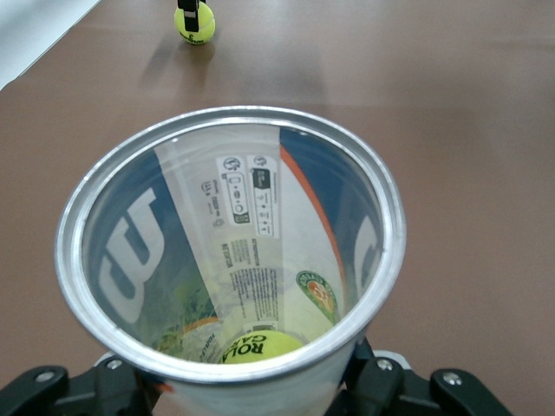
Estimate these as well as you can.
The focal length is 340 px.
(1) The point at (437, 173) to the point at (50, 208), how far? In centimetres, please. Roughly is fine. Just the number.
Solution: 42
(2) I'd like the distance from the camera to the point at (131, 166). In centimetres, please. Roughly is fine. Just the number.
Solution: 12
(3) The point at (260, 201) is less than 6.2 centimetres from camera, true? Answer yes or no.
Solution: No
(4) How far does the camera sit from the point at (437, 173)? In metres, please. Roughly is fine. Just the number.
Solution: 0.38
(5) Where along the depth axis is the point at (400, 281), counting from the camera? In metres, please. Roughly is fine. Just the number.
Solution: 0.29
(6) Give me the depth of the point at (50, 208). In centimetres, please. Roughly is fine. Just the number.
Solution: 34
